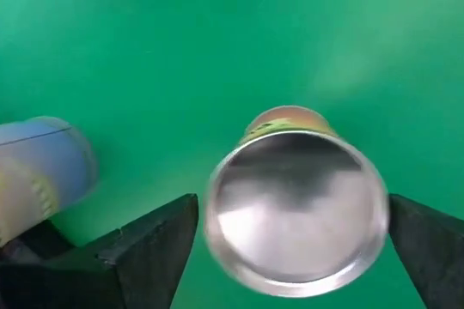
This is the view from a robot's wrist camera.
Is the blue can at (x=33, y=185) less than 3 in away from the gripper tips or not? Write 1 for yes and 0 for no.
0
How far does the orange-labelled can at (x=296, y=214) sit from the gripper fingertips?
Measured at the fingertips, my distance to the orange-labelled can at (x=296, y=214) is 7 mm.
